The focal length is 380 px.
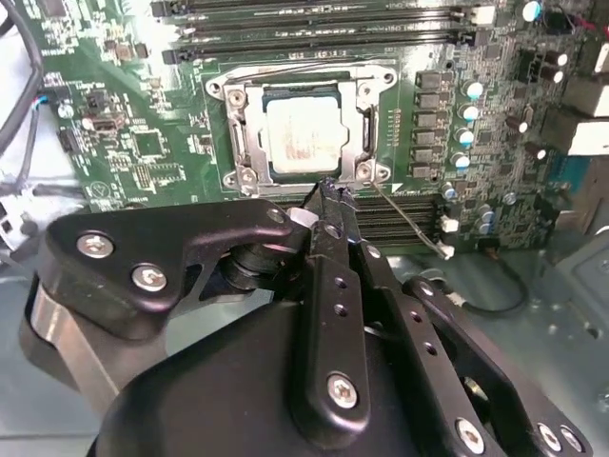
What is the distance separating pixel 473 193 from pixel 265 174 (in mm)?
131

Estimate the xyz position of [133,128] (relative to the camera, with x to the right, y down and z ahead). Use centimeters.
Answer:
(-9.8, -5.7, 21.8)

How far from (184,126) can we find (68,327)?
17.1 cm

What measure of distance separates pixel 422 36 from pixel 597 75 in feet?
0.29

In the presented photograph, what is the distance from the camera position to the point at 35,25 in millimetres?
190

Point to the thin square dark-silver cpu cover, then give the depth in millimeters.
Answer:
(367, 129), 212 millimeters

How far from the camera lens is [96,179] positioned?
0.773 feet

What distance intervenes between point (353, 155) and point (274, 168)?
4.6cm

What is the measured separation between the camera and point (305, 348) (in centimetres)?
6.9

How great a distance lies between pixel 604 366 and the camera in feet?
0.56

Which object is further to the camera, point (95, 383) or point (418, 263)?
point (418, 263)

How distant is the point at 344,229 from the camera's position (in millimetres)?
131

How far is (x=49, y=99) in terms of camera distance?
20.9 centimetres

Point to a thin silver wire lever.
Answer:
(417, 229)

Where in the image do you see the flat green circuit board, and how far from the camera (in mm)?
(143,143), 223 mm

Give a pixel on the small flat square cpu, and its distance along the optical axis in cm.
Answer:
[303,135], 21.1 cm

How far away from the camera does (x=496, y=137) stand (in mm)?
218

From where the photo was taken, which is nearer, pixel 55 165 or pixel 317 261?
pixel 317 261

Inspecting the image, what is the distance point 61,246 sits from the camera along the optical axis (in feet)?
0.21

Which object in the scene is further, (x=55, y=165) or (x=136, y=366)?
(x=55, y=165)

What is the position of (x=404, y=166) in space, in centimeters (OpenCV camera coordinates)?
(6.2, -3.7, 22.8)
